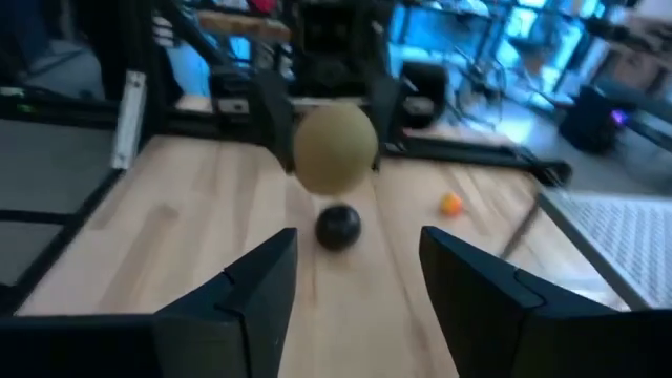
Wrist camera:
If the camera fired its flash, would the fruit at 335,147 catch more of that light than the black ball?
Answer:
yes
If the fruit at 335,147 were picked up and set down right beside the black ball, would it have moved mostly away from the camera or toward the camera?
Answer:
away from the camera
